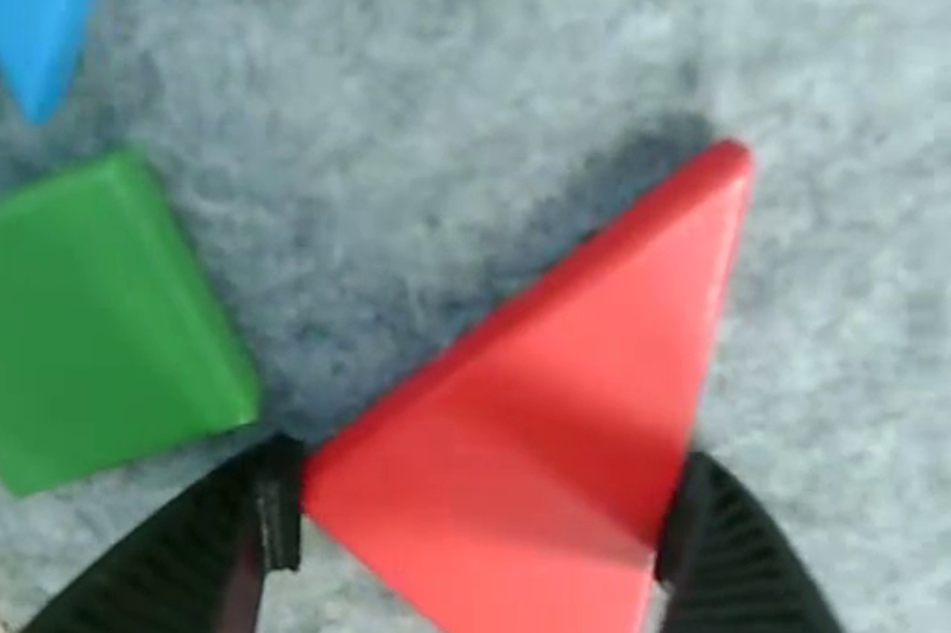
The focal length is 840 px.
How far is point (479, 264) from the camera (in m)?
0.10
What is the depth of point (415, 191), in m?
0.10
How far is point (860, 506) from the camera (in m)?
0.12
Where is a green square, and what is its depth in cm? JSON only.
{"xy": [56, 312], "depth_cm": 9.7}
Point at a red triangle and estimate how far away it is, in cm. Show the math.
Position in the image: (499, 490)
Edge pixels: (402, 384), (685, 453)
Apparent size = √((685 - 402)² + (453 - 384)²) = 291 px
Physical size ≈ 3.5 cm
Distance = focal length × physical size / apparent size = 840 × 3.5 / 291 = 10.1 cm
